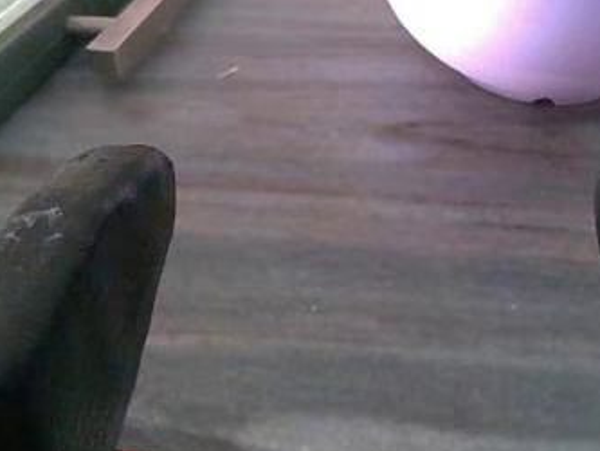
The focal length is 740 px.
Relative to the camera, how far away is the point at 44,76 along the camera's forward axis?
264 mm

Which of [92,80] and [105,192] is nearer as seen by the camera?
[105,192]

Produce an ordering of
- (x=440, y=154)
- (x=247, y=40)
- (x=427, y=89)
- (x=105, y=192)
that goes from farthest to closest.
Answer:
1. (x=247, y=40)
2. (x=427, y=89)
3. (x=440, y=154)
4. (x=105, y=192)

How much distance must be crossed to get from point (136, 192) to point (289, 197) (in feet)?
0.425

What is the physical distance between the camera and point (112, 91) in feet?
0.851

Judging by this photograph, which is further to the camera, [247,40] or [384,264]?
[247,40]

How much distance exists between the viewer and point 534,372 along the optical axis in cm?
16.7

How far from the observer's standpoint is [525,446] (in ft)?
0.504

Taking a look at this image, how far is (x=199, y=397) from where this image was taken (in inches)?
6.56

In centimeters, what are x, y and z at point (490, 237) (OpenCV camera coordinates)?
(5.3, 0.3, 19.9)

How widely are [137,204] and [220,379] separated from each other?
3.57 inches

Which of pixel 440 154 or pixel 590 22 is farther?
pixel 440 154

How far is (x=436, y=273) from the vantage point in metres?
0.190

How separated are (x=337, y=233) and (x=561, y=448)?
0.259 feet

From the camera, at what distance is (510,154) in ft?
0.740

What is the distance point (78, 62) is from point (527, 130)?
166 millimetres

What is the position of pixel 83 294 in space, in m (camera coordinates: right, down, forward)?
(-0.020, 0.006, 0.069)

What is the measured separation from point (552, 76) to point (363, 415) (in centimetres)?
11.8

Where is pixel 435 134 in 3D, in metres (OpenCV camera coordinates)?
(0.044, -0.030, 0.234)

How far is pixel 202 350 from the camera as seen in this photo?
175 mm

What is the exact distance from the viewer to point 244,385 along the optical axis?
0.551ft

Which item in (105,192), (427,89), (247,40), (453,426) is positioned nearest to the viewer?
(105,192)

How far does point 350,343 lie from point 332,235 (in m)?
0.037
